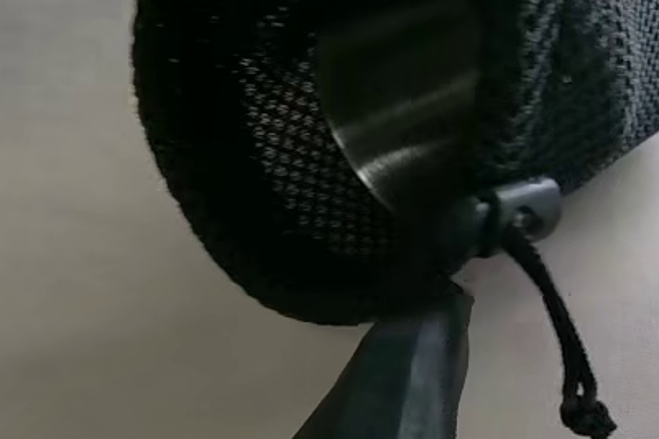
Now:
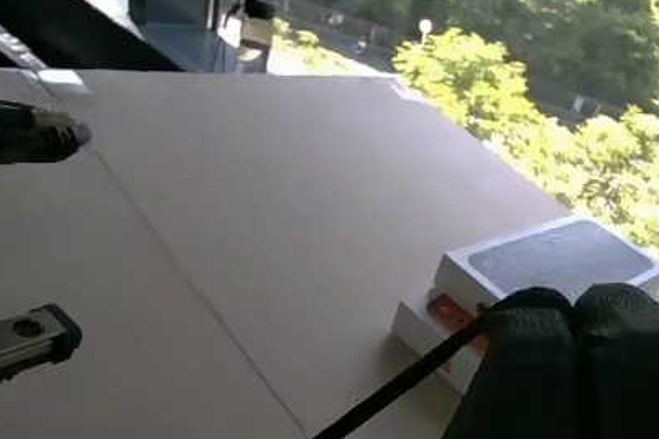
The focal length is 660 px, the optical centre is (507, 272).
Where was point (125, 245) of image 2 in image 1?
out of view
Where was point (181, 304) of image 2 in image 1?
out of view
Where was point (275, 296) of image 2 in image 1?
out of view
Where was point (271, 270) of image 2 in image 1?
out of view
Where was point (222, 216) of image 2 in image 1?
out of view
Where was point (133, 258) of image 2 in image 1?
out of view
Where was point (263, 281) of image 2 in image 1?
out of view
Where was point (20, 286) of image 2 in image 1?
out of view
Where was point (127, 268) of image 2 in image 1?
out of view
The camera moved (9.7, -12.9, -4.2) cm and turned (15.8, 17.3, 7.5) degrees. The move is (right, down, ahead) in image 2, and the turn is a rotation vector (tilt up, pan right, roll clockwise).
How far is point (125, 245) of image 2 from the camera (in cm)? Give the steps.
In image 1: out of view, so can't triangulate
Depth by eye ≈ 41.2 cm
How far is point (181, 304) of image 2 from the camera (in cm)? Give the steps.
In image 1: out of view, so can't triangulate
Depth by eye ≈ 38.8 cm
